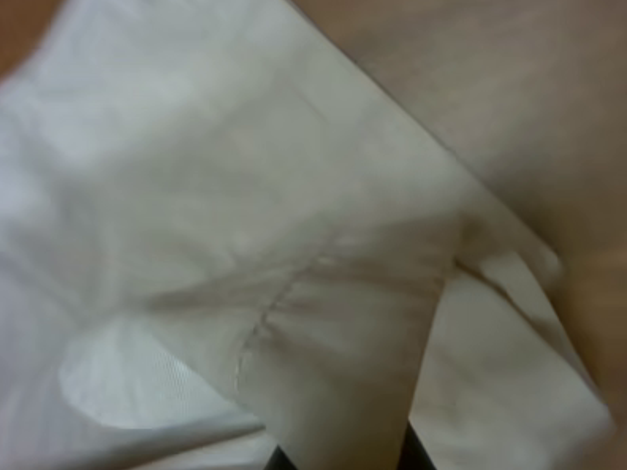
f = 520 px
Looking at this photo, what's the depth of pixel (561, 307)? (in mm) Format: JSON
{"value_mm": 219}

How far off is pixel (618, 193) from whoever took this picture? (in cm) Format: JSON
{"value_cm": 20.8}

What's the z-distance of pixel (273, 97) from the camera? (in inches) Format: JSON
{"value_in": 9.9}

